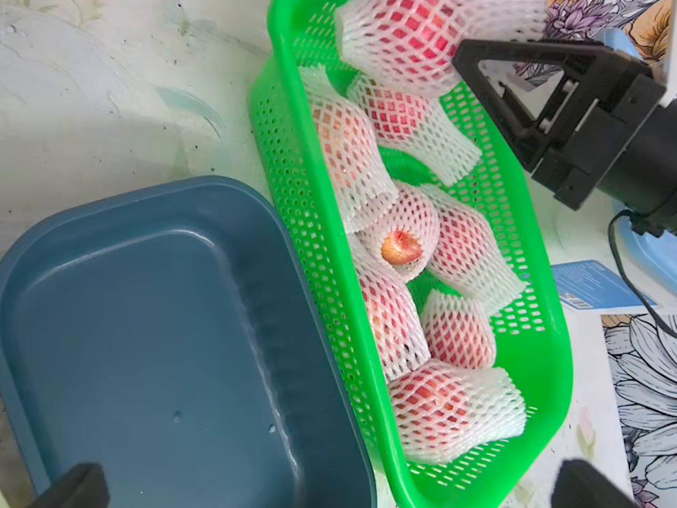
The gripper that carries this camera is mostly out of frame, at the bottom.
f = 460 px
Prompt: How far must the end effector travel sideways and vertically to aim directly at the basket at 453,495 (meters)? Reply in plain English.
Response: To face the basket at 453,495 head-on, the hand should translate 0.080 m to the right and 0.205 m down.

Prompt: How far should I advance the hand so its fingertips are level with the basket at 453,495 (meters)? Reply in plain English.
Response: The axial distance from the jaws to the basket at 453,495 is 0.141 m.

